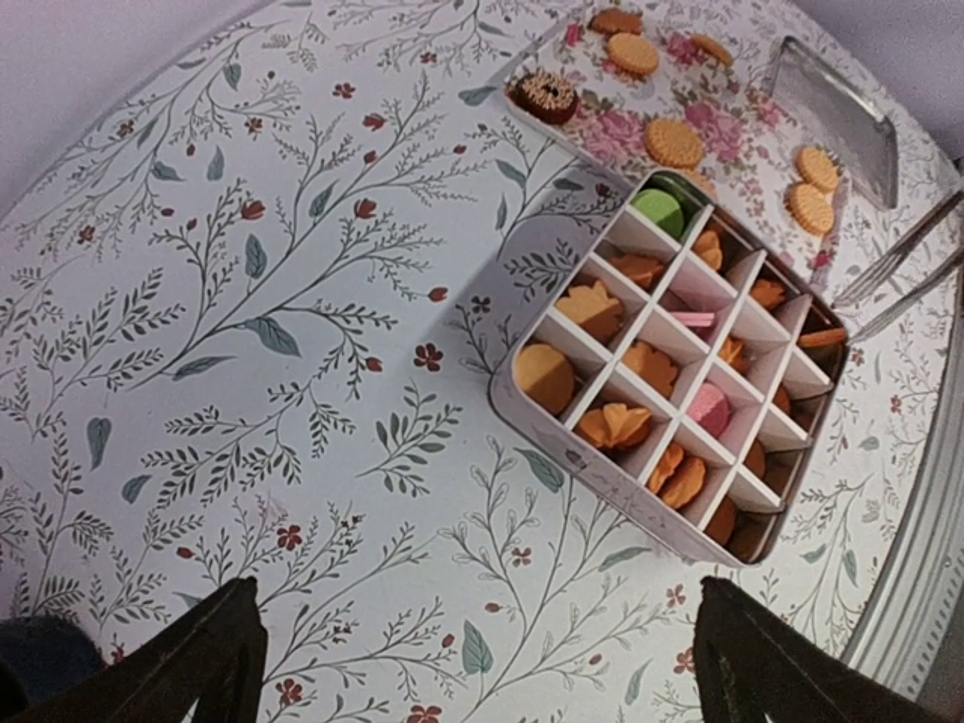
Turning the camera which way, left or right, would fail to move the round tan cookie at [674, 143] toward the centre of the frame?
left
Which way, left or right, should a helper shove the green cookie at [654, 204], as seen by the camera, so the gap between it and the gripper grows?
right
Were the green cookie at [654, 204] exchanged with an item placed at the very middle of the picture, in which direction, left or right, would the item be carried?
right
